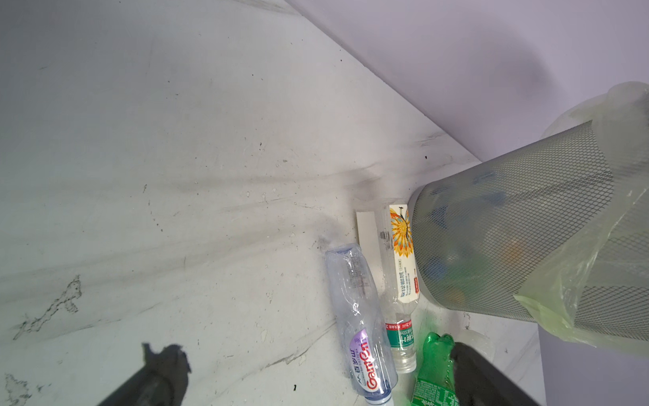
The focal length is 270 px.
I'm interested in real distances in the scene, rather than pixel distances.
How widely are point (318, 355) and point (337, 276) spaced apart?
0.089 m

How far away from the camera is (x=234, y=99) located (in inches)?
12.42

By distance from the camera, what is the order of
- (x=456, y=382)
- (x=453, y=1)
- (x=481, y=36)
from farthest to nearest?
(x=481, y=36) → (x=453, y=1) → (x=456, y=382)

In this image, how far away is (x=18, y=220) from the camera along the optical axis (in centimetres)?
19.5

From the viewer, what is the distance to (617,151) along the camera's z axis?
242 mm

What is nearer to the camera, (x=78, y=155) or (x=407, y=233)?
(x=78, y=155)

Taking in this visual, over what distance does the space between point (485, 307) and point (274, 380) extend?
293 millimetres

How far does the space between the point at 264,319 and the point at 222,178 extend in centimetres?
14.7

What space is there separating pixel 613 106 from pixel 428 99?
324 mm

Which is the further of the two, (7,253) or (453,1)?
(453,1)

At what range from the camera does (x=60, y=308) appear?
0.648 feet

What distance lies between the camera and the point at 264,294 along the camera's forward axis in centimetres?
28.9

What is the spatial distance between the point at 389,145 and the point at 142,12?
36.6 centimetres

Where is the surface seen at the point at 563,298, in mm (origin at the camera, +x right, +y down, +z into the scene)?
(236, 88, 264)

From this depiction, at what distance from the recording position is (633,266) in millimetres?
223

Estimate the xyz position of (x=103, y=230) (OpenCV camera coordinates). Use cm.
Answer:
(-18.4, 2.1, 22.2)

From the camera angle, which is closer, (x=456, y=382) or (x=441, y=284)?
(x=456, y=382)

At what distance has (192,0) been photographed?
31.0cm

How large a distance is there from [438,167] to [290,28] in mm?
367

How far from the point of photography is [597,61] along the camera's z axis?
44.0 cm

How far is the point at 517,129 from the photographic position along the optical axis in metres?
0.600

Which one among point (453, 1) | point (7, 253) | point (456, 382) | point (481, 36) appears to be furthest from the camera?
point (481, 36)

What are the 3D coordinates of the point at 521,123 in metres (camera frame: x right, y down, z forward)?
(0.425, -0.161, 0.583)
